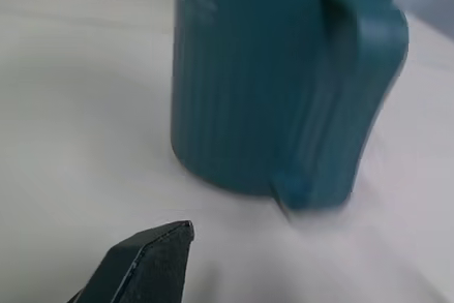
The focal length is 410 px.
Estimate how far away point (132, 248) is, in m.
0.075
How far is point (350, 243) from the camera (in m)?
0.155
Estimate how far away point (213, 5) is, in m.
0.122
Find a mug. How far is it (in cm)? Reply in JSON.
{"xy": [290, 48], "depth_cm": 12.4}
